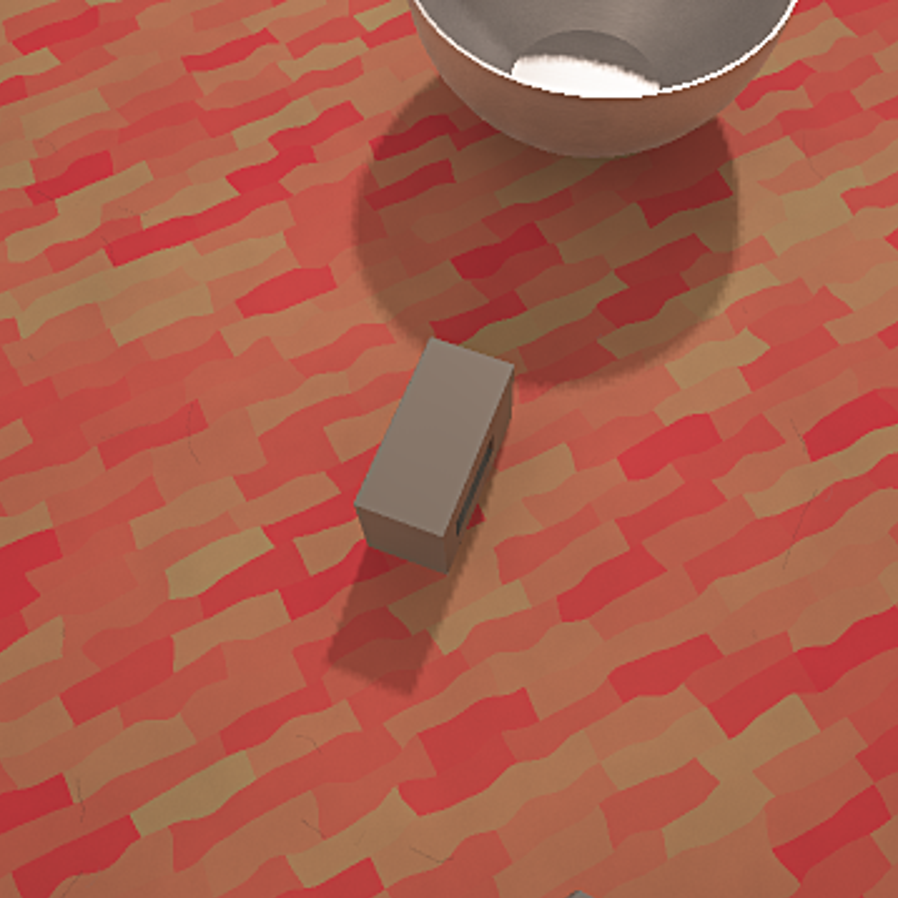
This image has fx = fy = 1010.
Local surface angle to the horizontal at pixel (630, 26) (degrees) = 38°
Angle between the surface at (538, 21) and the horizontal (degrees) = 39°
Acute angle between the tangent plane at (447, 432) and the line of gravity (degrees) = 90°
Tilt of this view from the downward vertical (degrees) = 24°
